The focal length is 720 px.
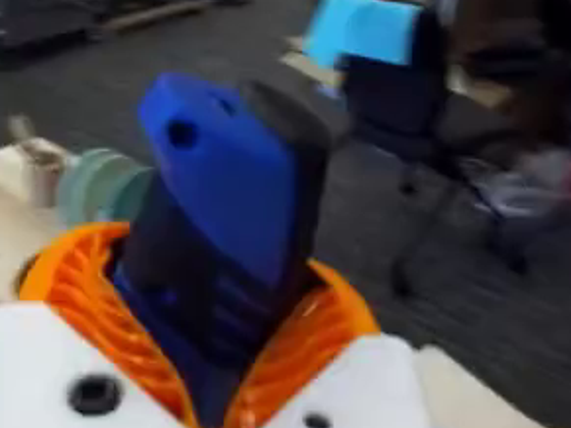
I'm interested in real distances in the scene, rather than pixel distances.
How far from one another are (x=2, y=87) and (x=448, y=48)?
2.464 meters

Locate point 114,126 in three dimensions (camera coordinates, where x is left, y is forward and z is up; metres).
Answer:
(0.805, 3.318, 0.413)

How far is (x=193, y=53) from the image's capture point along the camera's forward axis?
4.287 metres

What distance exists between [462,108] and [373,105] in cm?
34.8

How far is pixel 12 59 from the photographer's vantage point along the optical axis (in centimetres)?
394.0

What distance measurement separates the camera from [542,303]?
7.904 feet

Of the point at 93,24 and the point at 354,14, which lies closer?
the point at 354,14

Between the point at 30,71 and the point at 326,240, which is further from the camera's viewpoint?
the point at 30,71

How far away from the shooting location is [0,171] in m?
1.014

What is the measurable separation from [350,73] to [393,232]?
67.5 centimetres

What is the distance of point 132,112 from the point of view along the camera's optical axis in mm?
3467

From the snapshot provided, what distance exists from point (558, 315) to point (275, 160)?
2386 mm

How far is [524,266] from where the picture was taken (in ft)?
8.338

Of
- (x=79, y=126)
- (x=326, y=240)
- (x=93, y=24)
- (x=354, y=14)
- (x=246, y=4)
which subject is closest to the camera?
(x=354, y=14)

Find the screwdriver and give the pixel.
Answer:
(222, 197)

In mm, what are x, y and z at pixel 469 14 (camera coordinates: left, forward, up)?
(-900, 3659, 986)

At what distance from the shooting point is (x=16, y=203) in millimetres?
942

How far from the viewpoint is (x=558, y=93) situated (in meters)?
3.063
